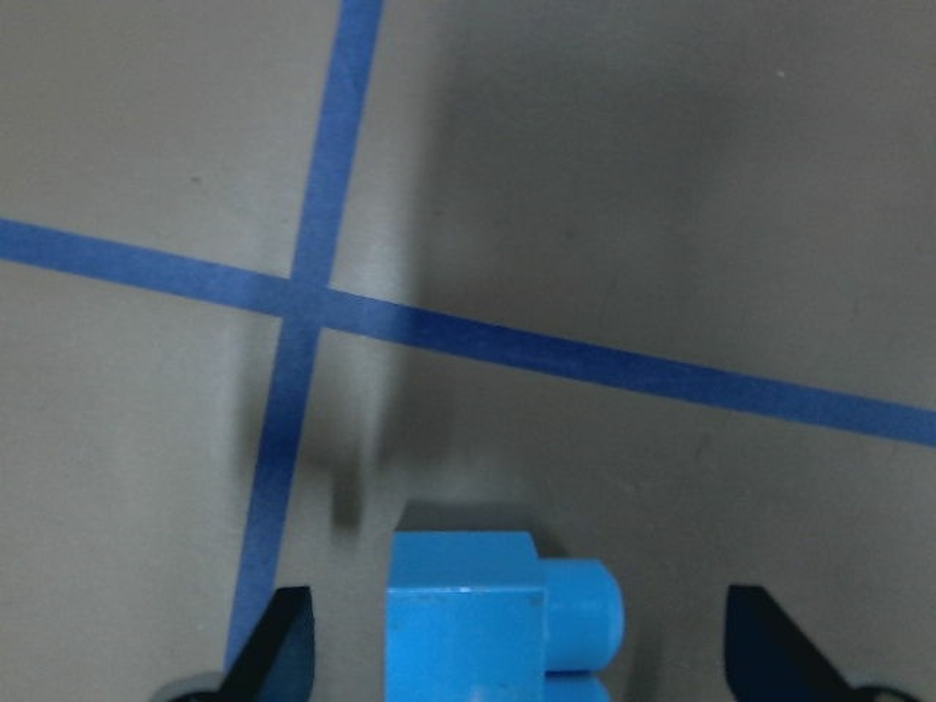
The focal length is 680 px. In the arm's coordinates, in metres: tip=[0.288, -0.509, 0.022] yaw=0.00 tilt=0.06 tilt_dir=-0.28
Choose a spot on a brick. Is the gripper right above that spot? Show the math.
Brick: at (467, 614)
Spot straight below the gripper: (524, 596)
Gap right in the image ≈ -0.014 m
Gap up in the image ≈ -0.002 m
Image right, in the arm's axes = (cos(yaw), sin(yaw)) = (cos(0.00), sin(0.00)) = (1.000, 0.000)
Image up, in the arm's axes = (-sin(yaw), cos(yaw)) = (0.000, 1.000)
Move = gap right * image right + gap up * image up = -0.014 * (1.000, 0.000) + (-0.002) * (0.000, 1.000) = (-0.014, -0.002) m
Goal = tip + move = (0.288, -0.509) + (-0.014, -0.002) = (0.274, -0.511) m
Distance to move = sqrt((-0.014)^2 + (-0.002)^2) = 0.014 m
Lined up (within 0.02 m)? 0.014 < 0.02, so yes
